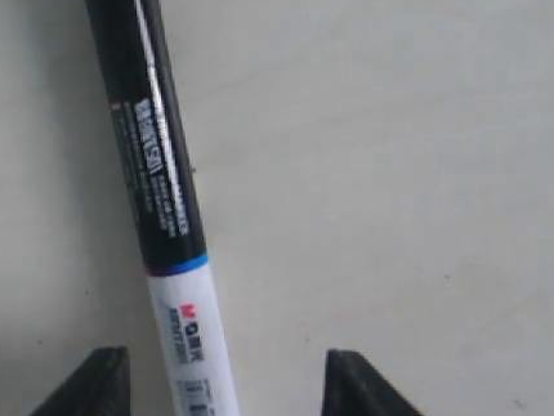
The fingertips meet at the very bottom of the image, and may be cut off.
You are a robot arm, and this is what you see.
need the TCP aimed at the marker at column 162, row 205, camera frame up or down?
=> Up.
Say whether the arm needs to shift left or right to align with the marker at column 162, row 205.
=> Left.
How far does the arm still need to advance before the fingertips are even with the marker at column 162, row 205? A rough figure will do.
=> About 1 inch.
